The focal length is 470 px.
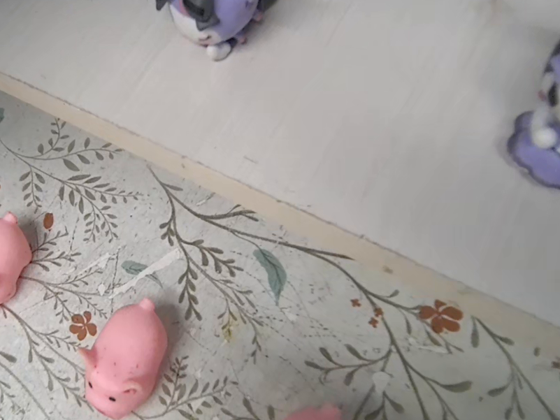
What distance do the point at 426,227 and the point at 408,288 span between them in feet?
0.22

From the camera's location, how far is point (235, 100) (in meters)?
0.20

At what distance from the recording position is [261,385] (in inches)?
8.25

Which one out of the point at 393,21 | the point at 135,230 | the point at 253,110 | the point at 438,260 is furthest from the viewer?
the point at 135,230

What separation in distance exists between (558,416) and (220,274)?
0.465 ft

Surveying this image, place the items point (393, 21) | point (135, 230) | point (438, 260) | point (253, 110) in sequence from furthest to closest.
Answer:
1. point (135, 230)
2. point (393, 21)
3. point (253, 110)
4. point (438, 260)

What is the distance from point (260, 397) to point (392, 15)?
158 mm

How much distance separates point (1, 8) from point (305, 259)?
0.631 feet

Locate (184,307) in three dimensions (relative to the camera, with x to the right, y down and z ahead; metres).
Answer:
(-0.046, 0.044, 0.222)

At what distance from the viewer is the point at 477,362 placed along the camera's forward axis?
223 mm

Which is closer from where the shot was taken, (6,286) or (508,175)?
(508,175)

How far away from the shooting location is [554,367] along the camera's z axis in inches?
8.83

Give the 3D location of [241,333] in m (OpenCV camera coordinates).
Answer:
(-0.019, 0.054, 0.219)

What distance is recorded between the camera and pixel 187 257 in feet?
0.77

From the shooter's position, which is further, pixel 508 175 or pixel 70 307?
pixel 70 307

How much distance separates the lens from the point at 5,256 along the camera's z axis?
204mm

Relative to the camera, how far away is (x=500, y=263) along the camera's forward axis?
171 mm

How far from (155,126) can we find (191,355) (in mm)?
99

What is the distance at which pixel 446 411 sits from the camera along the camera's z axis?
21.2 centimetres

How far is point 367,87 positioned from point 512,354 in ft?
0.39

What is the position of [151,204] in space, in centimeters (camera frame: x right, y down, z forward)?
(-6.9, -0.3, 24.6)

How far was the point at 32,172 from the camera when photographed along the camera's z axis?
9.88 inches
